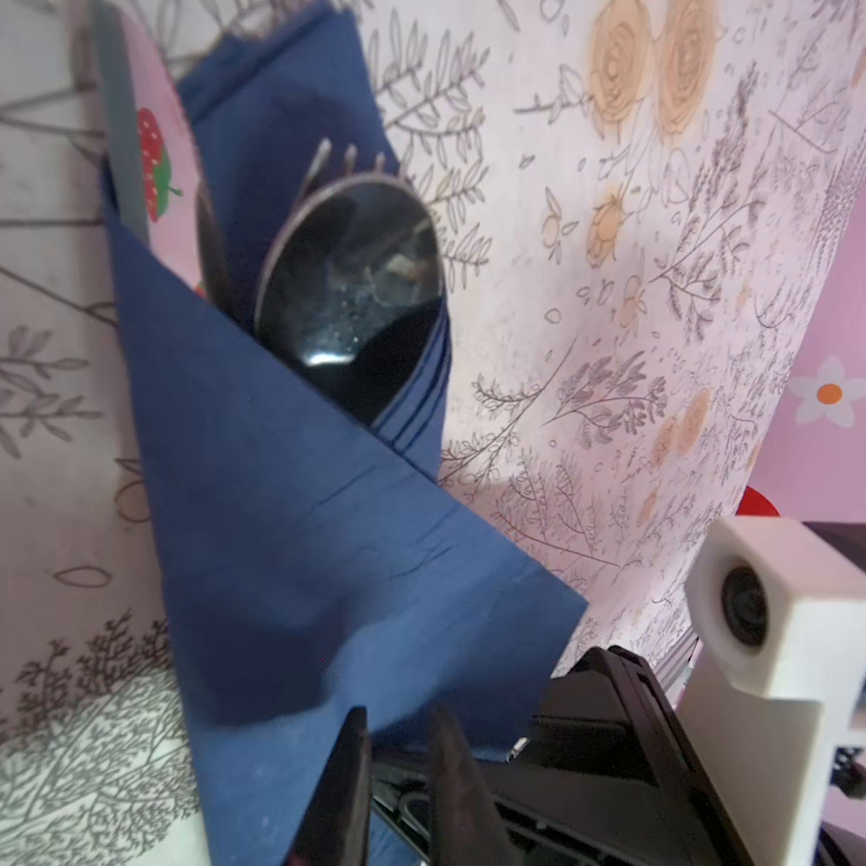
Question: Looking at a see-through print of this image from the printed side, is the spoon seen at (x=353, y=286) to the right or left of the knife blade seen at (x=149, y=172)?
Answer: Right

Question: If the gripper drifted off the spoon seen at (x=353, y=286) and ended up over the knife blade seen at (x=149, y=172), which way did it drift, right or left?
Answer: Left

